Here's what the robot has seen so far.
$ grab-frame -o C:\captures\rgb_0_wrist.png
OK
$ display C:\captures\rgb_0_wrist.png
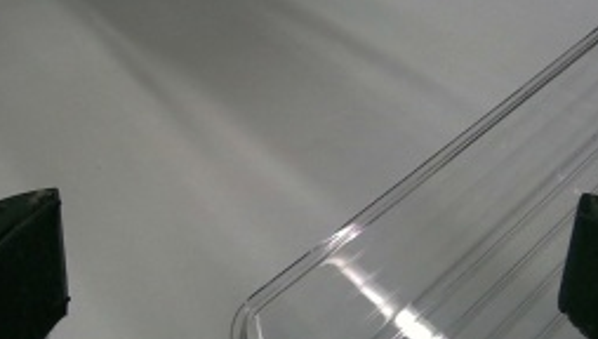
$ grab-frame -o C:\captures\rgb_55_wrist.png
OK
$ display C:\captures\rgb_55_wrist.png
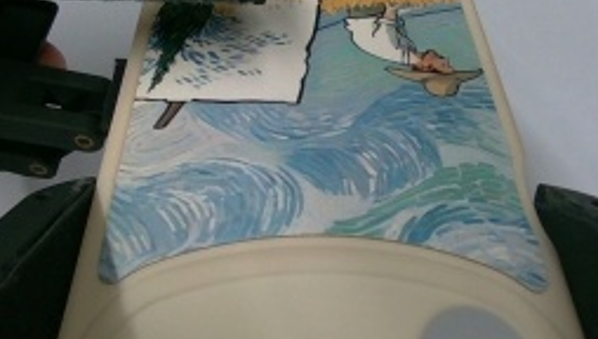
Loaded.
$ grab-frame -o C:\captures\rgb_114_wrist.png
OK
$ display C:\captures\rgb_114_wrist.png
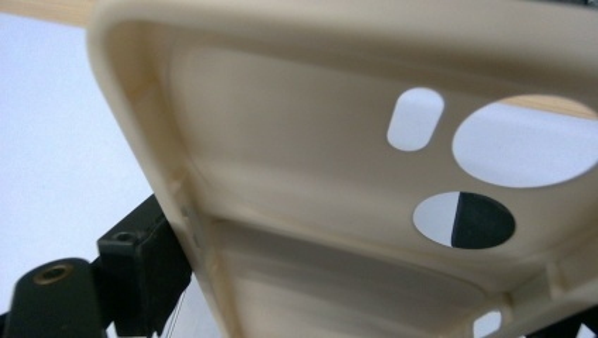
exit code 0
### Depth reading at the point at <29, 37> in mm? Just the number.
255

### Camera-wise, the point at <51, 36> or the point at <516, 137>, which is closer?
point at <516, 137>

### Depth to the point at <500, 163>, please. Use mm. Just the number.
183

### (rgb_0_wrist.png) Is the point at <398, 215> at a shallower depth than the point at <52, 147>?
Yep.

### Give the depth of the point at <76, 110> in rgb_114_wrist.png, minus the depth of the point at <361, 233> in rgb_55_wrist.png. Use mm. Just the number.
148

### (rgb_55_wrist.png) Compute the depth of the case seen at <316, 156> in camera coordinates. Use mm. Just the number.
89

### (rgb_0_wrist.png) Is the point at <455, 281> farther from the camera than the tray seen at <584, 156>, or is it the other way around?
tray seen at <584, 156>

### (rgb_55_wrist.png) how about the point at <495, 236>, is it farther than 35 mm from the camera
Yep.

